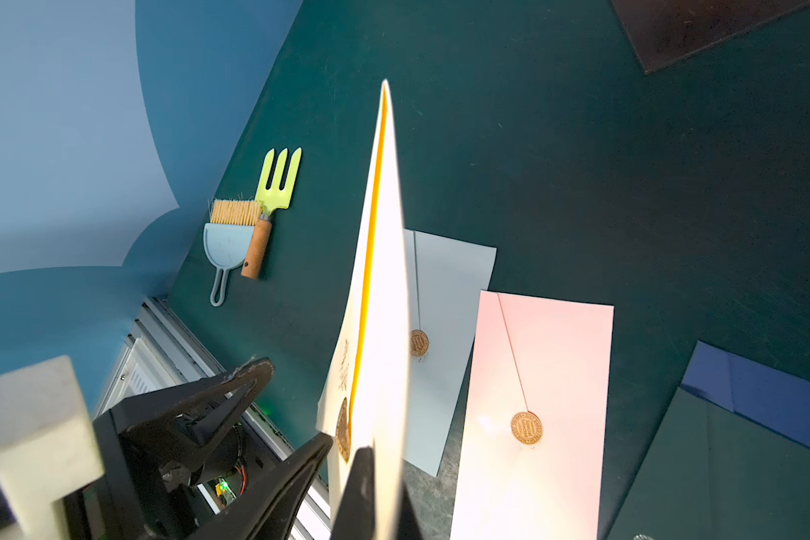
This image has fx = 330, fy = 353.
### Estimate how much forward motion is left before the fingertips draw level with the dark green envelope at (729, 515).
8.1 centimetres

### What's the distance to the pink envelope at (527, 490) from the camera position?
29.2 centimetres

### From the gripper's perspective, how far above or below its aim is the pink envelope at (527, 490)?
19.6 centimetres down

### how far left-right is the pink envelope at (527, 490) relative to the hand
14.2 centimetres to the right

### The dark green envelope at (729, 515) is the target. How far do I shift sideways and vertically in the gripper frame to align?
25.5 centimetres to the right, 15.6 centimetres down

